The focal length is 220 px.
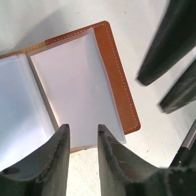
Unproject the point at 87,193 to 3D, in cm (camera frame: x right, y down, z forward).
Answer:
(-1.1, 10.1, 22.5)

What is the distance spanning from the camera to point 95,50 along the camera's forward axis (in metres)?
0.17

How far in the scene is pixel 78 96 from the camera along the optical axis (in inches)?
7.06

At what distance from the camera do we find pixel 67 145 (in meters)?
0.12

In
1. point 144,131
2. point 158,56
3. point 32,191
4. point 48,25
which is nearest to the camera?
point 32,191

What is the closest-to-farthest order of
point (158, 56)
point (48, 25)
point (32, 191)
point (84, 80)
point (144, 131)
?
1. point (32, 191)
2. point (158, 56)
3. point (84, 80)
4. point (48, 25)
5. point (144, 131)

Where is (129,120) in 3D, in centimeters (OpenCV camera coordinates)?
(2.8, 2.0, 19.2)

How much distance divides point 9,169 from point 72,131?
0.12 metres

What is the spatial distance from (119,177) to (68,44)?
0.13 m

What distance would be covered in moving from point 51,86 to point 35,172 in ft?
0.40

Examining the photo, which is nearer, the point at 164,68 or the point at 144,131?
the point at 164,68

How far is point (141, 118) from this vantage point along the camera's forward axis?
28.9 cm

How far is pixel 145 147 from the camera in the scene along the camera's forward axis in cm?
29.3

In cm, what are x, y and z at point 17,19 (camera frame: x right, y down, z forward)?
(-7.0, -6.8, 18.4)

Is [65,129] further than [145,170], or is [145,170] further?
[65,129]

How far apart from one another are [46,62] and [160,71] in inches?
3.77

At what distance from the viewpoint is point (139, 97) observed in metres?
0.29

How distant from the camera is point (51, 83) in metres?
0.18

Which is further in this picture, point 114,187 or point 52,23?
point 52,23

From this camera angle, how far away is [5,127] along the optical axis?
162mm

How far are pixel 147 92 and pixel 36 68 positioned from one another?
171 mm

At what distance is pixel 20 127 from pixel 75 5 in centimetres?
14.0

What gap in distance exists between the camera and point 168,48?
11.1cm
